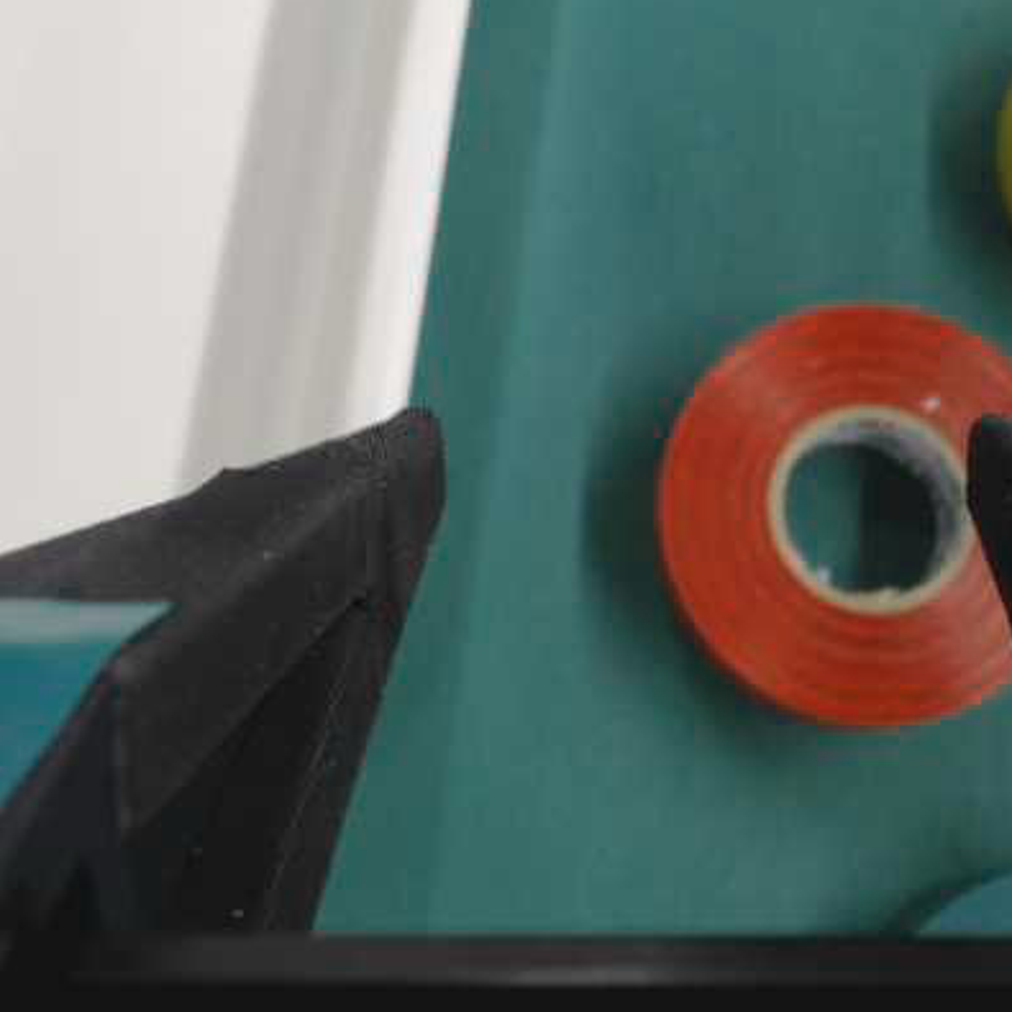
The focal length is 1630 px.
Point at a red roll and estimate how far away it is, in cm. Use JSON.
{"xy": [862, 372], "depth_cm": 28.5}
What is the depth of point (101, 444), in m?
0.283
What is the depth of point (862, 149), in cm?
31.7
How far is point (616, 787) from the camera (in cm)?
27.9
